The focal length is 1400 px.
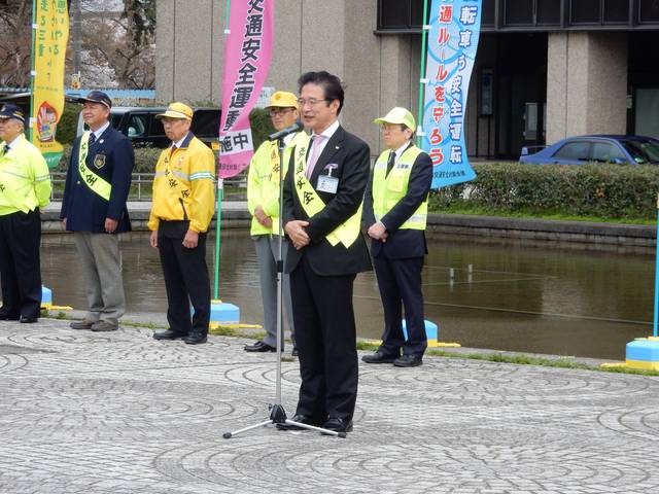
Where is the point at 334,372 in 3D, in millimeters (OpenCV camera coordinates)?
(25, 680, 7629)

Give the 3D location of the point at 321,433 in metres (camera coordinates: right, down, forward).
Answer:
(-0.04, 1.01, 7.62)

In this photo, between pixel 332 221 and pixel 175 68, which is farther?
pixel 175 68

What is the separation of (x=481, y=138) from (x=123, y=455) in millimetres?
35385

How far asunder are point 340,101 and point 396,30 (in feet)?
102

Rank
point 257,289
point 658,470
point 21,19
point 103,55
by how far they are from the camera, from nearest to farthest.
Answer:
point 658,470
point 257,289
point 21,19
point 103,55

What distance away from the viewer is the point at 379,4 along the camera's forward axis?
128ft

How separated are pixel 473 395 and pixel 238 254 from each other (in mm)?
11807

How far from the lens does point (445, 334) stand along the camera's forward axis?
12.9 meters

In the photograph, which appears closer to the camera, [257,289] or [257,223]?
[257,223]

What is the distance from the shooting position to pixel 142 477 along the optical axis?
6469 mm

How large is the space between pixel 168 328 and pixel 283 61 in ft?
91.8

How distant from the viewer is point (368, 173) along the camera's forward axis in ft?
25.5

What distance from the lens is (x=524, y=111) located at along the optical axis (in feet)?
140

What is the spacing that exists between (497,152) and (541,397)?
3362cm

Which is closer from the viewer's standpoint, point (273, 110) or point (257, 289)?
point (273, 110)

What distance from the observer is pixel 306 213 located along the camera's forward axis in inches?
305

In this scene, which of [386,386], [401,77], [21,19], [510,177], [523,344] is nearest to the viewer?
[386,386]

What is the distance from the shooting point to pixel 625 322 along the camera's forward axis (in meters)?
13.7

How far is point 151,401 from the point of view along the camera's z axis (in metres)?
8.52

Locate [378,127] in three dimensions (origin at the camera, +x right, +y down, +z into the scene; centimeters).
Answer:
(137, -335, 3922)

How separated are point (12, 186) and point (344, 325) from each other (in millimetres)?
5615

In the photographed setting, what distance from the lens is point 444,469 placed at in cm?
670
